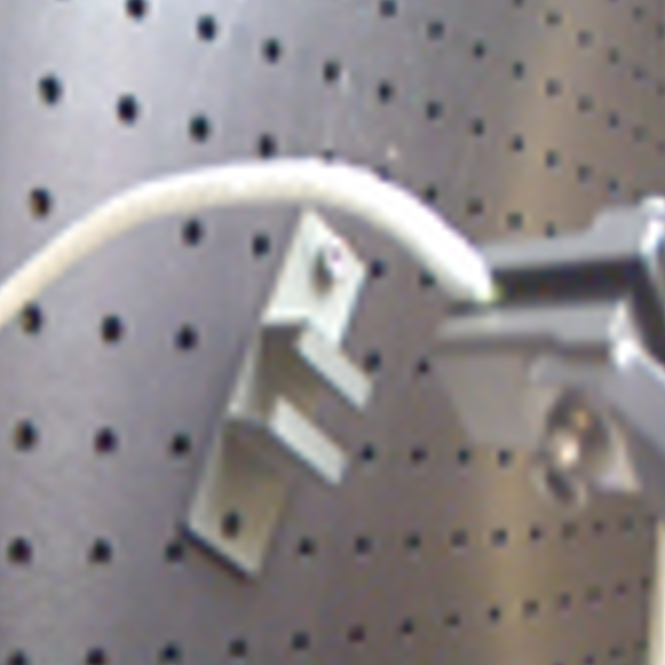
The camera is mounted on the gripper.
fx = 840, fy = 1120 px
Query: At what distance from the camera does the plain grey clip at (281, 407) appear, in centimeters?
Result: 23.8 cm
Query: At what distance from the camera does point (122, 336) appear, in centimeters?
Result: 23.8 cm
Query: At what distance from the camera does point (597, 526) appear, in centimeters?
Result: 38.7 cm
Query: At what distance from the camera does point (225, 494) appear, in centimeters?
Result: 25.4 cm
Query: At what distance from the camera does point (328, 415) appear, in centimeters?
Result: 28.4 cm
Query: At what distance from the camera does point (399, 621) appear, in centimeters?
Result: 30.5 cm
